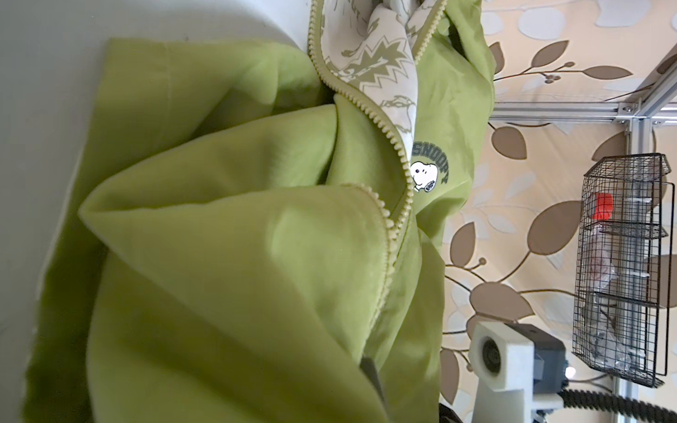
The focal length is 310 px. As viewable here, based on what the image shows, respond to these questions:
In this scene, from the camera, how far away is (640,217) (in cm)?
60.3

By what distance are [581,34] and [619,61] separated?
112mm

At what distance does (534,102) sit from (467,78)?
598 millimetres

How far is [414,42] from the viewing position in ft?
0.714

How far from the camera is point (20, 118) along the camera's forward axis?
8.9cm

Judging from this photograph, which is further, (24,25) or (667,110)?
(667,110)

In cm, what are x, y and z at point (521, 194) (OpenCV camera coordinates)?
(45.2, -4.0, 74.3)

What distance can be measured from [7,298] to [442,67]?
0.280 m

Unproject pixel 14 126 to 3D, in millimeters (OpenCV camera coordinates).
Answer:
(-88, -22, 88)

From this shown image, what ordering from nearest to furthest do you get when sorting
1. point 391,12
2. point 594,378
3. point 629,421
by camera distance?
point 391,12 < point 629,421 < point 594,378

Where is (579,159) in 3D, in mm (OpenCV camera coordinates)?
(569, -115, 702)

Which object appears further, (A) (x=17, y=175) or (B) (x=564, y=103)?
(B) (x=564, y=103)

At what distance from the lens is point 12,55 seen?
0.086 m

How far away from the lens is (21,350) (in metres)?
0.096

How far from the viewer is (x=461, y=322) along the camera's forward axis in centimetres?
75.6

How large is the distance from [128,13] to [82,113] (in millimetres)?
36

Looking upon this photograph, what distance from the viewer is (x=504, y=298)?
72.4cm

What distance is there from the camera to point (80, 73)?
99 mm

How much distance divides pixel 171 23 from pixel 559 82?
773 millimetres

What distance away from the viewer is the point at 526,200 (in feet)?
2.417

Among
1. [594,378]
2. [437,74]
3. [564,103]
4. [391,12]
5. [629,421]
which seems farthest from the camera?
[564,103]

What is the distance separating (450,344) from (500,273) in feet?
0.662

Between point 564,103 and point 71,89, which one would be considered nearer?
point 71,89
